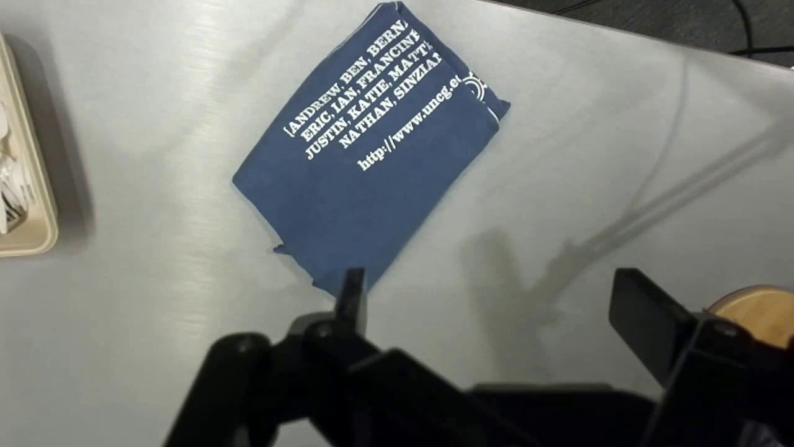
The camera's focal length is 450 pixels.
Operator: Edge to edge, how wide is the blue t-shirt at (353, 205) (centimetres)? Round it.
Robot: 18
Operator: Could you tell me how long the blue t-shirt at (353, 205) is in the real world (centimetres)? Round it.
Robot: 27
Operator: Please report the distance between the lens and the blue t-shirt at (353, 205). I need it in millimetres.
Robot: 473
